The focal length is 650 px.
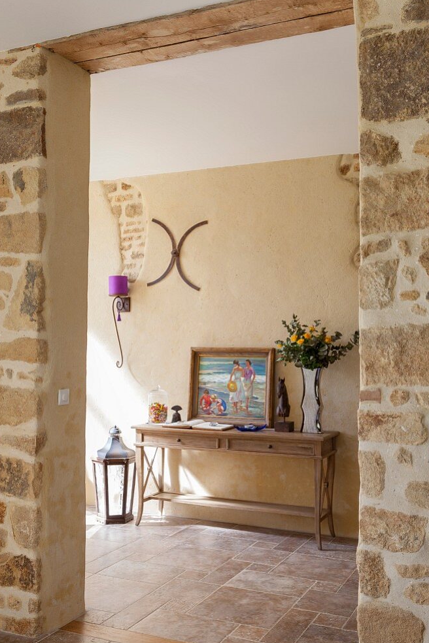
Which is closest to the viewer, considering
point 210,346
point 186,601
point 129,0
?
point 129,0

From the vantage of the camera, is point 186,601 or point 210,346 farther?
point 210,346

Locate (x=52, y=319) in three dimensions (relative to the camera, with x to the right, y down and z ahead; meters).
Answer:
(-0.80, -0.01, 3.21)

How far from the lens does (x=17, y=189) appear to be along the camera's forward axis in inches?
127

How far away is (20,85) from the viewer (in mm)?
3240

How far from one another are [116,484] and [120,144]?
2631 millimetres

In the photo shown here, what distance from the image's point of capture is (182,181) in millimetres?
5584

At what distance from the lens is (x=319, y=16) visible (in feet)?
9.28

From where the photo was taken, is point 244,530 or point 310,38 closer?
point 310,38

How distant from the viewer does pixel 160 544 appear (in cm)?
468

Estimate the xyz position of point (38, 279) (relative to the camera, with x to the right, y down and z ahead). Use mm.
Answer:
(-853, -204, 3155)

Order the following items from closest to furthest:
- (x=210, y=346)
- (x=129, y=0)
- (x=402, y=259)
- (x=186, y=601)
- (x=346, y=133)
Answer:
(x=402, y=259)
(x=129, y=0)
(x=186, y=601)
(x=346, y=133)
(x=210, y=346)

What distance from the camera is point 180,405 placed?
550 cm

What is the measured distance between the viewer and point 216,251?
17.8 ft

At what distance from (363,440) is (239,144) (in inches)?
117

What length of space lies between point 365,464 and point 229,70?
2.25m

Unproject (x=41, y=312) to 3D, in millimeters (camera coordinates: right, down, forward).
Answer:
(-839, -46, 3159)

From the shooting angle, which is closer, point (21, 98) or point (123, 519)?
point (21, 98)

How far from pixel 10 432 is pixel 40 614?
88 cm

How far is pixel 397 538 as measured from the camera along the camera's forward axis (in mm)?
2277

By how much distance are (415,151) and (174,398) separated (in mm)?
3589

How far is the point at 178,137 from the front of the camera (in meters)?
4.61

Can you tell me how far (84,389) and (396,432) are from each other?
1.75 metres
